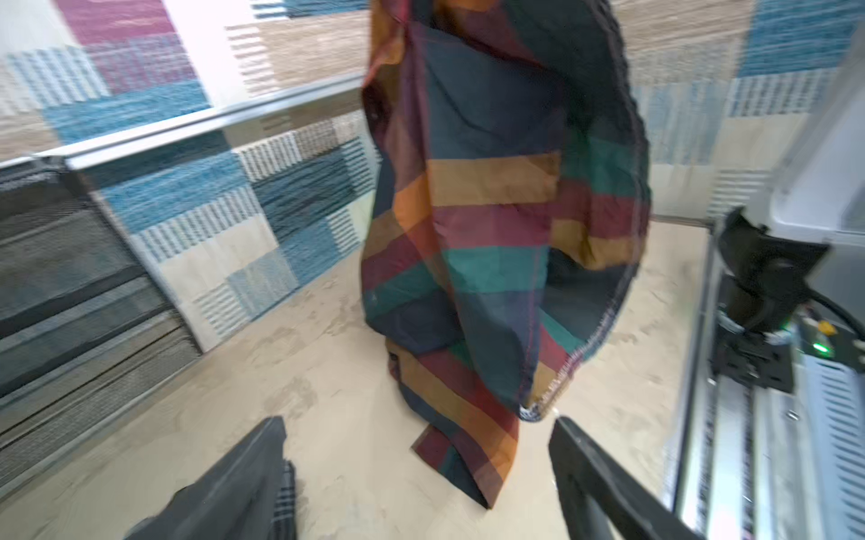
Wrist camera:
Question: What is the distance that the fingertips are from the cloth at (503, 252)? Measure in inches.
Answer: roughly 6.5 inches

